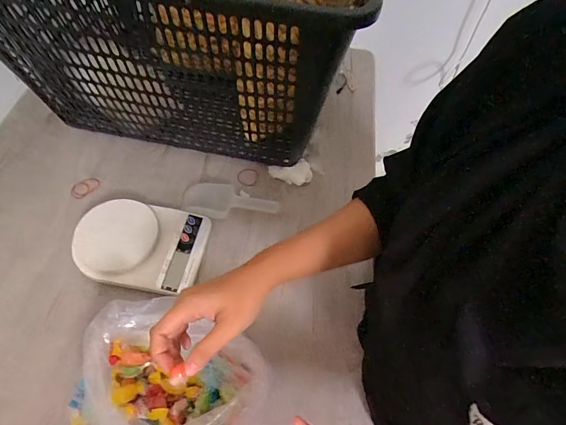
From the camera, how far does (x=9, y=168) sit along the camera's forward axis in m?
0.56

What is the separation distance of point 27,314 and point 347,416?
0.45m

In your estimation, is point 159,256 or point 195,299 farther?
point 159,256

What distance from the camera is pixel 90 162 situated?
60.2 cm

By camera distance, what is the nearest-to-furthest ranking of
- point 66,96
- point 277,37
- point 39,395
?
point 277,37, point 39,395, point 66,96

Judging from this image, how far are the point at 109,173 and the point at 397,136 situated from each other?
0.81 metres

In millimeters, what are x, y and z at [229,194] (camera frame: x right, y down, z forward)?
(-84, -28, 547)

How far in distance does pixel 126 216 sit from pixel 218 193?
0.454 ft

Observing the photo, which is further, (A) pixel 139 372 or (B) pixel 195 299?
(A) pixel 139 372

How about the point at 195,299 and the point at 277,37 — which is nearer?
the point at 195,299

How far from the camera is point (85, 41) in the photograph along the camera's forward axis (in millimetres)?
428

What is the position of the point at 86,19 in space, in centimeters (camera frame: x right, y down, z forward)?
(-22.1, -21.7, 39.6)

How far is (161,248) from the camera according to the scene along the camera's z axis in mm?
513

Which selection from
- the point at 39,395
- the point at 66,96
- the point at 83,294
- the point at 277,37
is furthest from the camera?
the point at 66,96

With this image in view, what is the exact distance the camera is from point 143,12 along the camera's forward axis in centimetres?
36.8

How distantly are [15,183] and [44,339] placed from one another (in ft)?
0.85

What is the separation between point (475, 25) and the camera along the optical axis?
28.82 inches

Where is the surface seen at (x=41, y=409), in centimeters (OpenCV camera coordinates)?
(-28.8, 23.6, 42.1)

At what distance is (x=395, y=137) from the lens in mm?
1069

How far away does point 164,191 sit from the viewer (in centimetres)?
60.2

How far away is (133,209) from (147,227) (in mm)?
36

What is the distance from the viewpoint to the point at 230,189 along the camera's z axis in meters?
0.55

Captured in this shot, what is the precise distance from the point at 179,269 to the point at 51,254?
0.627 feet
